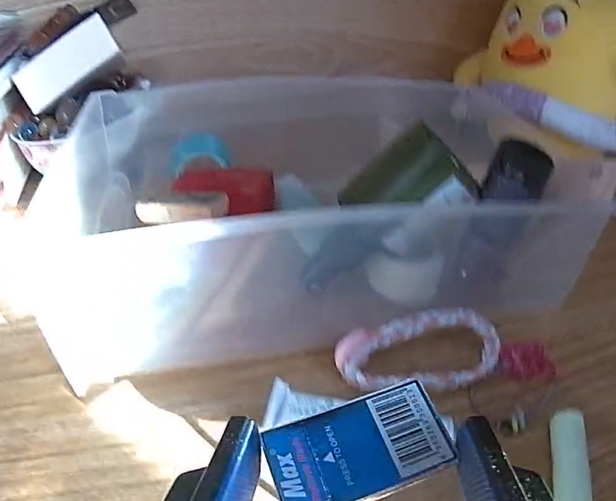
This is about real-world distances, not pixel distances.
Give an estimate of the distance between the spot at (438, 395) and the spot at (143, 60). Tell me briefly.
Just about 33.6 cm.

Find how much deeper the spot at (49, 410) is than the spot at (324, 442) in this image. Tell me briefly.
6.6 cm farther.

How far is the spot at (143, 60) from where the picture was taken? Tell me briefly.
About 35.7 cm.

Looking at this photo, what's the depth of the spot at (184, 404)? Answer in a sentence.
That's 18.7 cm.

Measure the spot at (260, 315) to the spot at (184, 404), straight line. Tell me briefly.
Roughly 5.0 cm.

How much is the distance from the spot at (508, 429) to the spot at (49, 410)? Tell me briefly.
roughly 19.9 cm

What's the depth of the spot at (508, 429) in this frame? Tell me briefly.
Depth: 17.8 cm.

